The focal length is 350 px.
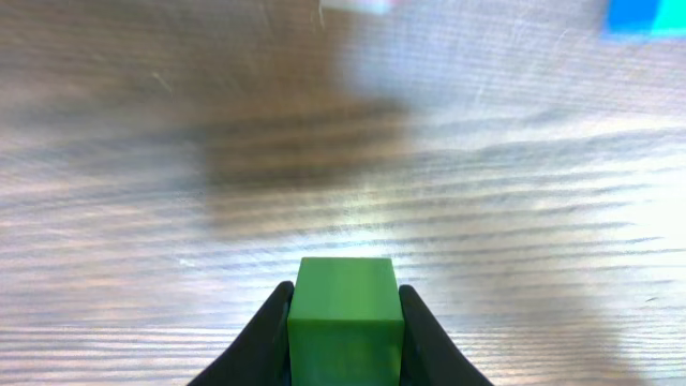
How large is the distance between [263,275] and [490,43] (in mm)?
145

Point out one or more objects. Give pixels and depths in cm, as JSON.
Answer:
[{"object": "green cube", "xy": [343, 311], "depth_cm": 7.7}, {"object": "blue cube", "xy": [646, 16], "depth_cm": 13.0}]

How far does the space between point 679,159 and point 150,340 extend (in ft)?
0.910

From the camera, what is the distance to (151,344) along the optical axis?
0.180m

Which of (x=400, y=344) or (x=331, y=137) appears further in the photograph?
(x=331, y=137)

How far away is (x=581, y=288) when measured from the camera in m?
0.190

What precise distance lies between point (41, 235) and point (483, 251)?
8.21 inches

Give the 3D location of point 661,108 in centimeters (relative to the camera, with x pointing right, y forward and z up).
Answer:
(14.7, 16.0, 4.0)

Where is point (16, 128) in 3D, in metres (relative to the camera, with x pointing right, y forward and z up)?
(-0.132, 0.141, 0.028)

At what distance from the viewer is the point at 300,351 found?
0.068m

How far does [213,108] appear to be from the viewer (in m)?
0.145

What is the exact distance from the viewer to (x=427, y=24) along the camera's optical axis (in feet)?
0.460

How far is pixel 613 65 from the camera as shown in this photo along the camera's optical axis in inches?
5.97

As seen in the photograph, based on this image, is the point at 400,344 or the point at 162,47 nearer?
the point at 400,344

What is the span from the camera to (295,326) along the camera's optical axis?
0.243ft

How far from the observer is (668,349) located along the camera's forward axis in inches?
8.29

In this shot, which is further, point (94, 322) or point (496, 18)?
point (94, 322)

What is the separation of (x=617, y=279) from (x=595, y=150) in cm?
7.8
